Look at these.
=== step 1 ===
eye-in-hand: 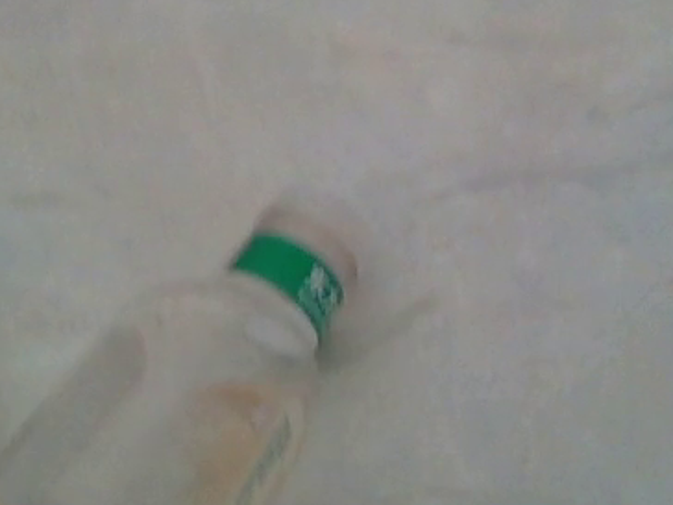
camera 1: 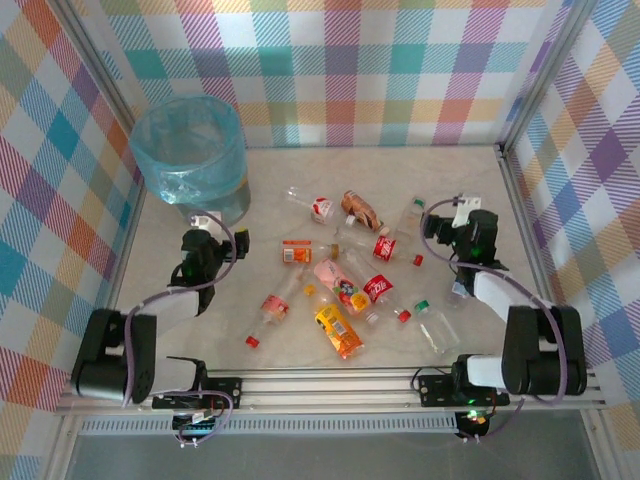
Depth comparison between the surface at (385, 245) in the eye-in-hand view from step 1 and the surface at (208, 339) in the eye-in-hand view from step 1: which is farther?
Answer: The surface at (385, 245) in the eye-in-hand view from step 1.
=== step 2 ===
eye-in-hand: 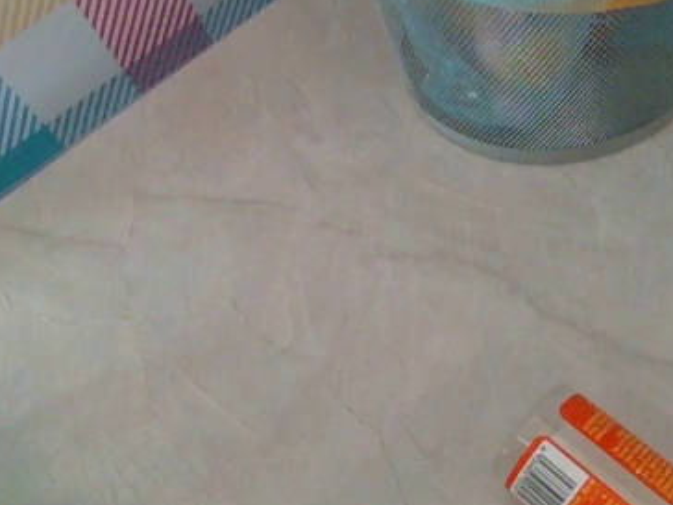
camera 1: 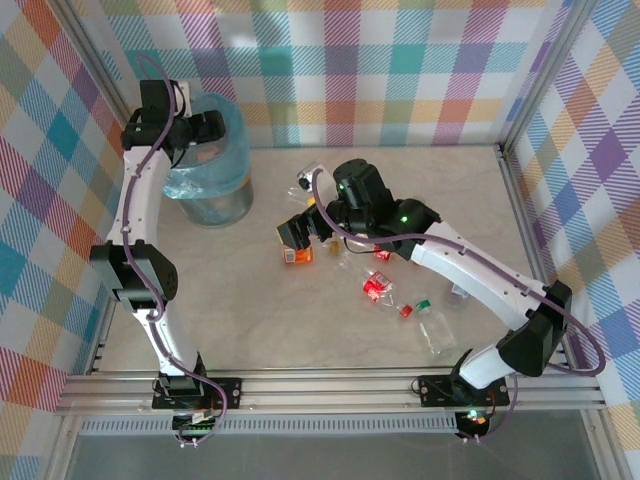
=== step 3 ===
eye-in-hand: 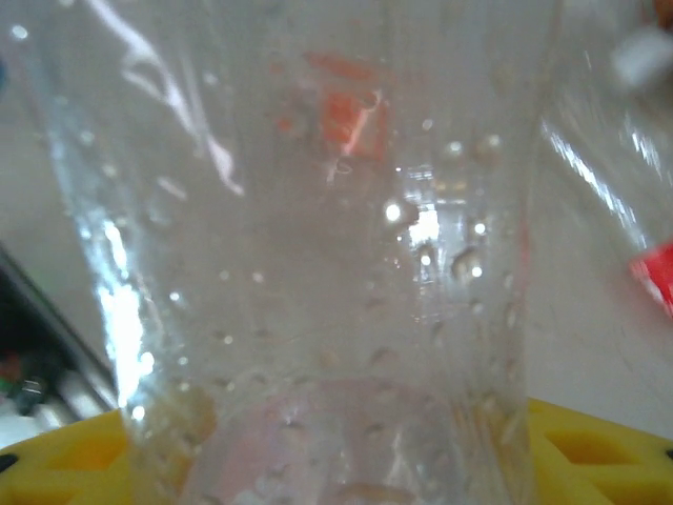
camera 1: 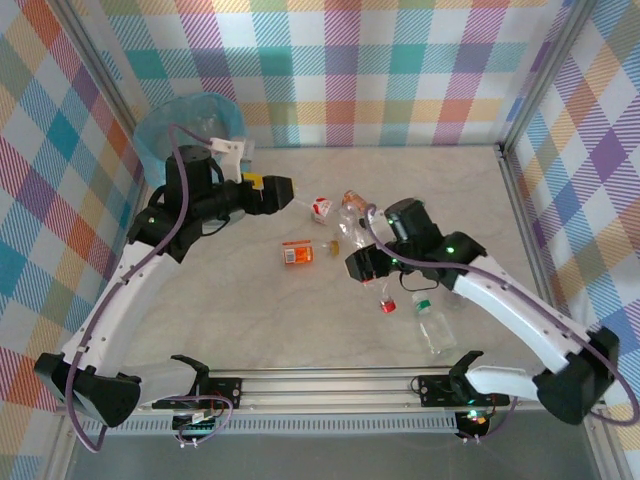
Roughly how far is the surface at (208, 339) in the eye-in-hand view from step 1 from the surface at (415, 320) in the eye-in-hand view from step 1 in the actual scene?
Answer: 0.077 m.
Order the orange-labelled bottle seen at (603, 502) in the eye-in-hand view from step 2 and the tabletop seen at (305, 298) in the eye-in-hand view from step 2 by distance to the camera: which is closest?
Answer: The orange-labelled bottle.
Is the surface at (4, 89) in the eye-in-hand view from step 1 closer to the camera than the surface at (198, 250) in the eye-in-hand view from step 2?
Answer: Yep.
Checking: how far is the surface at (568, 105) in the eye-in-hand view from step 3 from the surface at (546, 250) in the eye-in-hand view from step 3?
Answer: 0.102 m.
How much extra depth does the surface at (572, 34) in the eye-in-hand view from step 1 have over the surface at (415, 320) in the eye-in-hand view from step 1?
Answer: 0.084 m.
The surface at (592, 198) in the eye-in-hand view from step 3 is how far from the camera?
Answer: 0.262 m.
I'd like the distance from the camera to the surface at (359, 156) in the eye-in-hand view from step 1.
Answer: 0.310 m.
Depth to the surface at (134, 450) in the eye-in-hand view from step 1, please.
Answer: 0.198 m.
